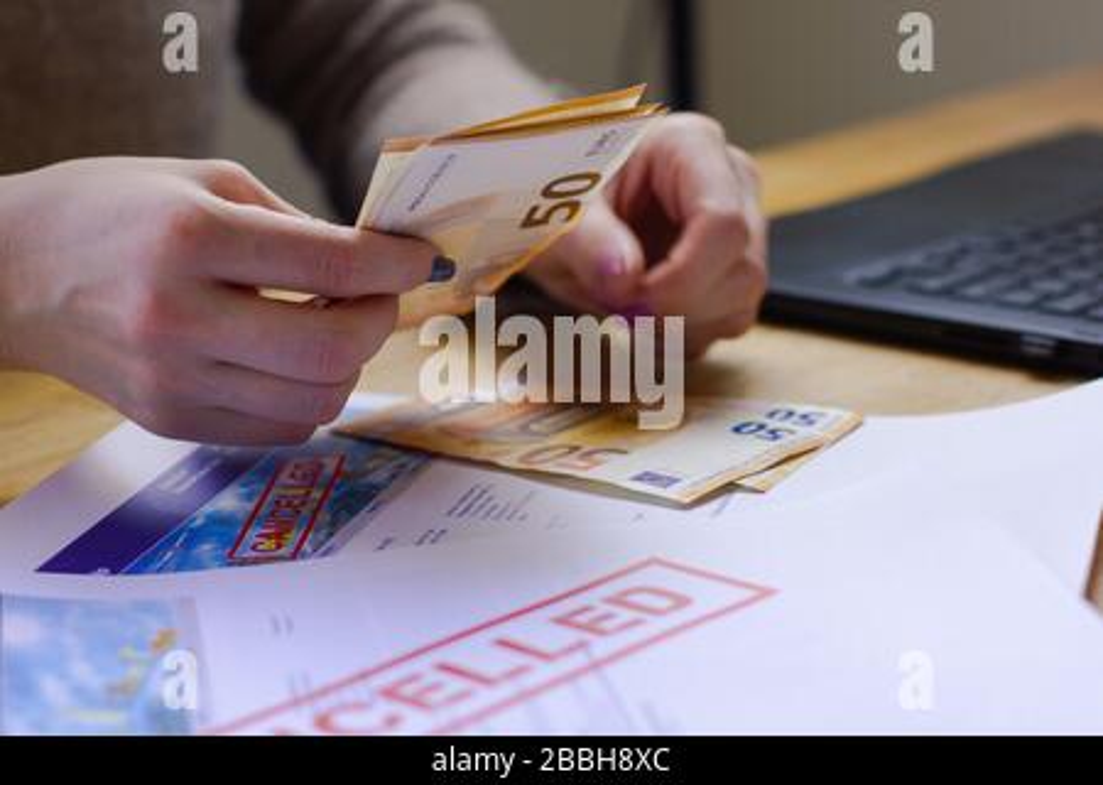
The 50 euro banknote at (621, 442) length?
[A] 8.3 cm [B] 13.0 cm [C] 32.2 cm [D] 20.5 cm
[B]

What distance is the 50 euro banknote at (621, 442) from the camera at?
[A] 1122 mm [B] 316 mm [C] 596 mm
[C]

